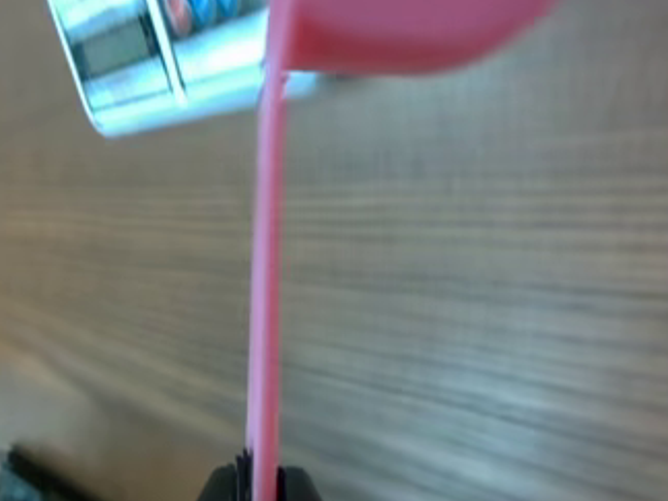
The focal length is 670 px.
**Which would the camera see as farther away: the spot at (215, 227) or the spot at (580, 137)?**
the spot at (215, 227)

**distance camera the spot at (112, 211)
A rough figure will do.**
35 cm

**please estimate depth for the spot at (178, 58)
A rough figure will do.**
25 cm

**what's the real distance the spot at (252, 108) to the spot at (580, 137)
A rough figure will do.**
12 cm

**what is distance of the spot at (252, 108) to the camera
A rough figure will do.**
26 cm

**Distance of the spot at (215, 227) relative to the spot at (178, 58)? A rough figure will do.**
8 cm

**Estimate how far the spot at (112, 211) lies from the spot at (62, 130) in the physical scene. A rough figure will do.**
6 cm

